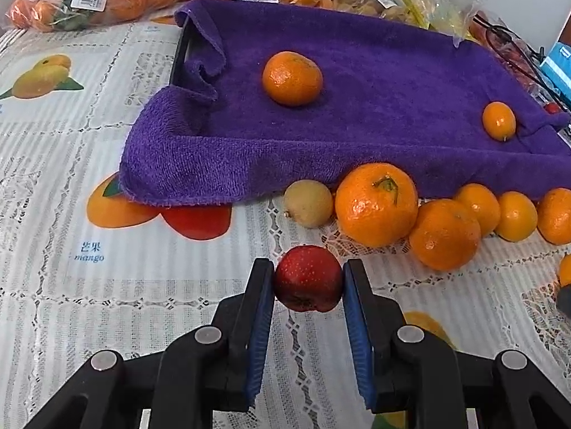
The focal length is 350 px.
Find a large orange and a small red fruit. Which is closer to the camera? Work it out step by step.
Large orange: pixel (376, 200), depth ≈ 16.1 cm
Small red fruit: pixel (308, 281), depth ≈ 10.6 cm
Depths: 10.6 < 16.1
Closer: small red fruit
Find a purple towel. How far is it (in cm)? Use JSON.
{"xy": [404, 98], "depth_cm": 28.9}
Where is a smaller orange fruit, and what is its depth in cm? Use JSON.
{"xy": [498, 121], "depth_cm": 27.1}
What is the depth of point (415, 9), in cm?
39.0
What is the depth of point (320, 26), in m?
0.32
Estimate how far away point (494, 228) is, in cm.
19.4
